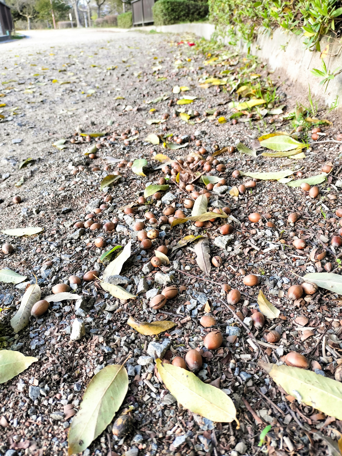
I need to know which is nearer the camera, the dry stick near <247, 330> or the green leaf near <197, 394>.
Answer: the green leaf
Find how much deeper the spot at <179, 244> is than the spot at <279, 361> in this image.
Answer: about 120 mm
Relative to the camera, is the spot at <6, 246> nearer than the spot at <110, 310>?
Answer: no
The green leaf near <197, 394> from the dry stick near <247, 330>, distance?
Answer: about 79 mm
